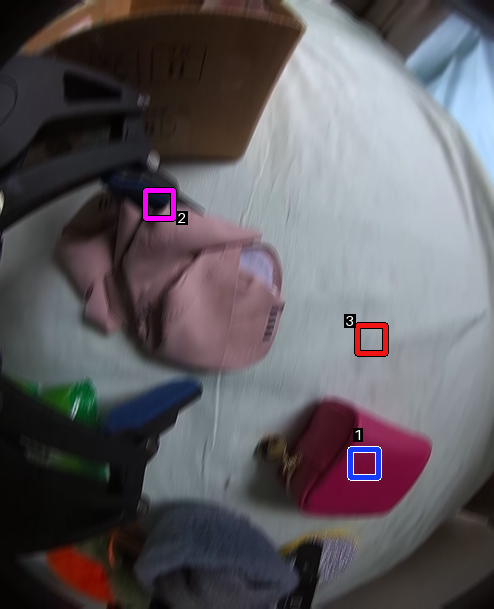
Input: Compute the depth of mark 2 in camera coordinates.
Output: Approximately 7.6 cm
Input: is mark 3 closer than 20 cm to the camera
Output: Yes
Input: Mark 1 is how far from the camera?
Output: Approximately 7.9 cm
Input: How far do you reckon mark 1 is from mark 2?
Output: Approximately 13.8 cm
